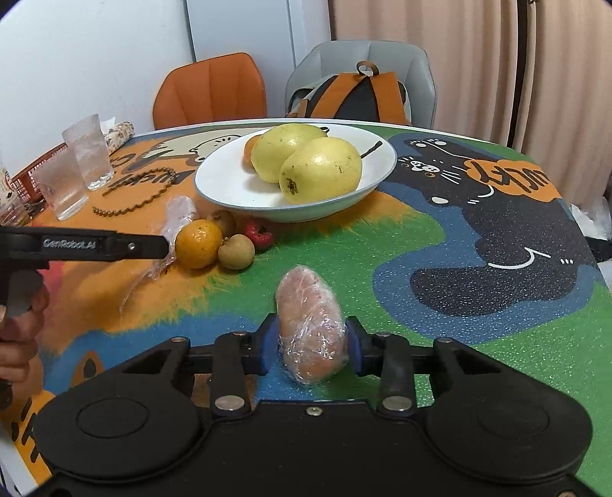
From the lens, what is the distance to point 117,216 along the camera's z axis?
1.002 ft

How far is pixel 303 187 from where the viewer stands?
22.1cm

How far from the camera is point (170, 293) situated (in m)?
0.202

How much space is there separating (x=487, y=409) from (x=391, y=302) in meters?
0.136

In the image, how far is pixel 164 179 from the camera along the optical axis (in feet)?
1.196

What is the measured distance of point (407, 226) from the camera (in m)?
0.241

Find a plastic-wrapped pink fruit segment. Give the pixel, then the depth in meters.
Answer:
[312, 325], 0.129 meters

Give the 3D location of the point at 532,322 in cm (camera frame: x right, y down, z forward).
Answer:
(15.4, 5.0, 15.4)

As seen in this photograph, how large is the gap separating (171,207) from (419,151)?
0.323 metres

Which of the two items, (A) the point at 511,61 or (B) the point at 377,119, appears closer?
(B) the point at 377,119

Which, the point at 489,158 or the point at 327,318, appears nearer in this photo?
the point at 327,318

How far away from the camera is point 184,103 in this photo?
96.6 centimetres

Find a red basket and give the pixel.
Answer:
(34,168)

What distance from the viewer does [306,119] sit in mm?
508

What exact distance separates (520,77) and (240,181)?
1.533 metres

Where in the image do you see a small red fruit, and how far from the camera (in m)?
(260, 233), 0.220 m

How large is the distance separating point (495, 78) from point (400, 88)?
879mm

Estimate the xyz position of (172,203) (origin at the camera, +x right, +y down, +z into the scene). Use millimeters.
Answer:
(-148, -50, 270)

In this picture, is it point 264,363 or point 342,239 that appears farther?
point 342,239

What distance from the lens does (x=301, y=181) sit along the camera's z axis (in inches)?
8.65
